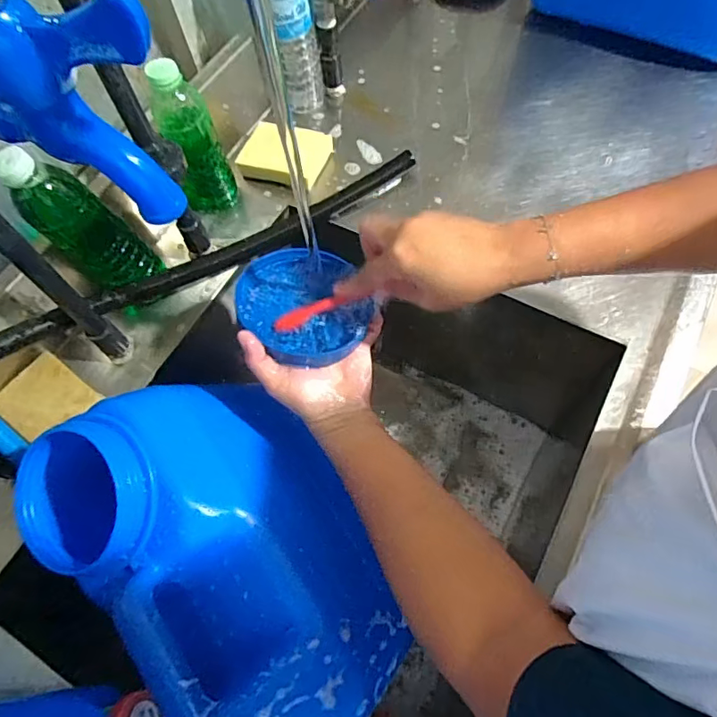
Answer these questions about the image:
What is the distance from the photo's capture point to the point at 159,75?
0.495 meters

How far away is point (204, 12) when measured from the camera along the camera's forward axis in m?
0.630

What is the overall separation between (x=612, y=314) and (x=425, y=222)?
0.888ft

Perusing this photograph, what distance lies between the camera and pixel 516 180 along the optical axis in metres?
0.628

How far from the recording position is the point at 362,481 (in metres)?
0.387

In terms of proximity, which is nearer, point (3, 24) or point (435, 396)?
point (3, 24)

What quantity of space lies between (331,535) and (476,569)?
15.8 cm

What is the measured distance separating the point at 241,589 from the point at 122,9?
1.216 ft

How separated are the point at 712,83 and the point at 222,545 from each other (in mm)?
819

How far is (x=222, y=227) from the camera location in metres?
0.630

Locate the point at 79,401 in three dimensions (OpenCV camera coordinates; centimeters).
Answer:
(-27.7, 4.3, 50.8)

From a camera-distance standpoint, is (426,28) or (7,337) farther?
(426,28)

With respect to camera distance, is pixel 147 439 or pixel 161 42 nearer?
pixel 147 439

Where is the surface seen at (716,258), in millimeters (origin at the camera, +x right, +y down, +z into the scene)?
(252, -70, 358)

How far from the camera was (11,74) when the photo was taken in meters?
0.168

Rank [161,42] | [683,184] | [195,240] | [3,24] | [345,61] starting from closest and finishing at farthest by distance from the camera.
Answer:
[3,24]
[683,184]
[195,240]
[161,42]
[345,61]

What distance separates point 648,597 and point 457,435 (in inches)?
23.04

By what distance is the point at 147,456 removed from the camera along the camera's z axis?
39.0 centimetres

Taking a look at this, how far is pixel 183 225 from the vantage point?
1.841 feet

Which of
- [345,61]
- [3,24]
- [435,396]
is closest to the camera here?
[3,24]

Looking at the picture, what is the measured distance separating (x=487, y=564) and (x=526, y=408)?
0.496 m

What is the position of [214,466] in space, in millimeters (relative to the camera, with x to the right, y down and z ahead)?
(-117, 88, 415)

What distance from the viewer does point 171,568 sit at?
1.275 ft
